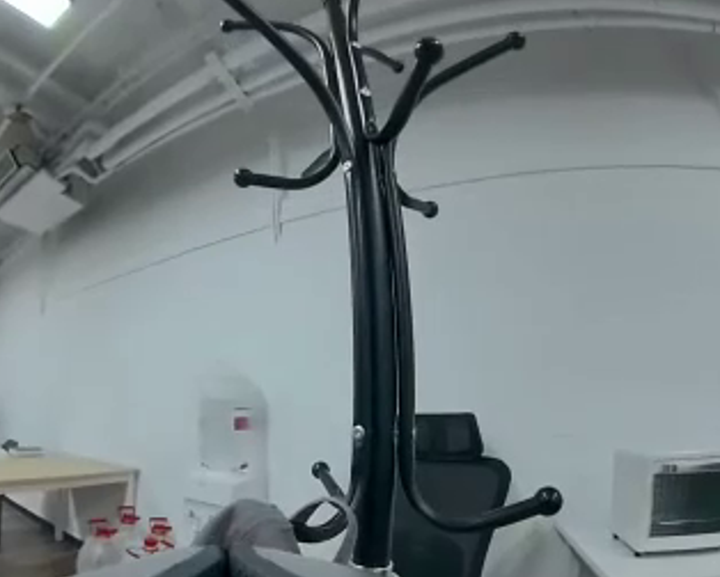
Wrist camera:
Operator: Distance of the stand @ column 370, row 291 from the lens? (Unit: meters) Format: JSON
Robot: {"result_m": 0.32}
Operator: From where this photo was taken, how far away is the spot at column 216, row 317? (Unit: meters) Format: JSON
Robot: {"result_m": 1.92}
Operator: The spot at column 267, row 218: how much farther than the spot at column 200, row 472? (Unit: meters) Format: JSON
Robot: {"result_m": 0.73}
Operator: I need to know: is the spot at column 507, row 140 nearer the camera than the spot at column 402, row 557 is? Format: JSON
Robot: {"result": false}
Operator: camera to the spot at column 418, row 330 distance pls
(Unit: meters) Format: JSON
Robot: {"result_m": 1.60}
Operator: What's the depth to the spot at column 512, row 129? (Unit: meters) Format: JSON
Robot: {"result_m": 1.83}
